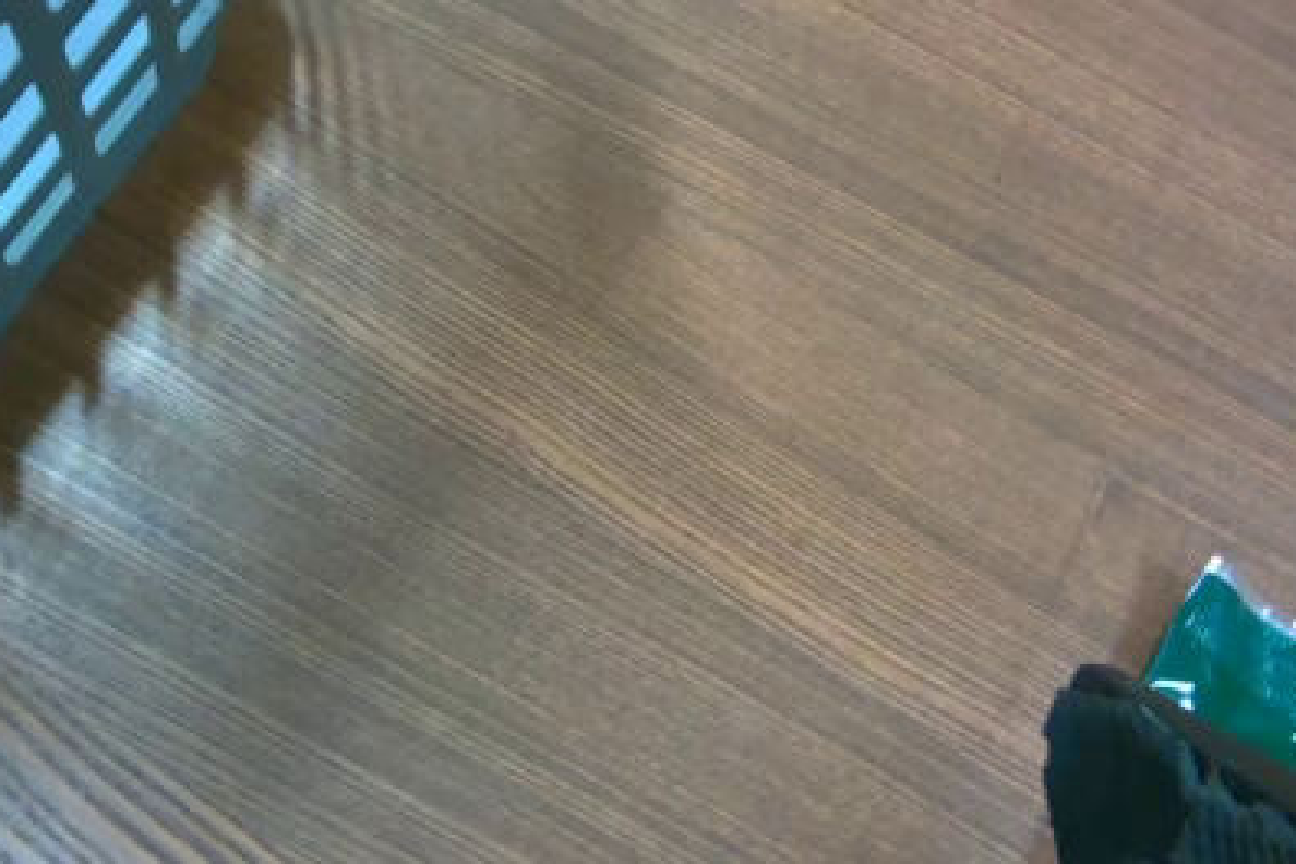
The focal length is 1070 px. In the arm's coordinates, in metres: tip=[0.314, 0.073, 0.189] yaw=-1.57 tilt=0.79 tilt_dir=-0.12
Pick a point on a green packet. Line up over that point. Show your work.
Green packet: at (1294, 695)
Where the gripper would land: (415, 721)
Error right in the picture ≈ 0.261 m
Error up in the picture ≈ 0.007 m
Picture right, in the arm's axes = (cos(yaw), sin(yaw)) = (cos(-1.57), sin(-1.57)) = (0.001, -1.000)
Picture up, in the arm's axes = (-sin(yaw), cos(yaw)) = (1.000, 0.001)
Move = error right × picture right + error up × picture up = 0.261 × (0.001, -1.000) + 0.007 × (1.000, 0.001) = (0.007, -0.261) m
New position = tip + move = (0.314, 0.073) + (0.007, -0.261) = (0.321, -0.188) m
Length of the move = √(0.007² + (-0.261)²) = 0.261 m
Lined up before the move (within 0.02 m)? 0.261 ≥ 0.02, so no
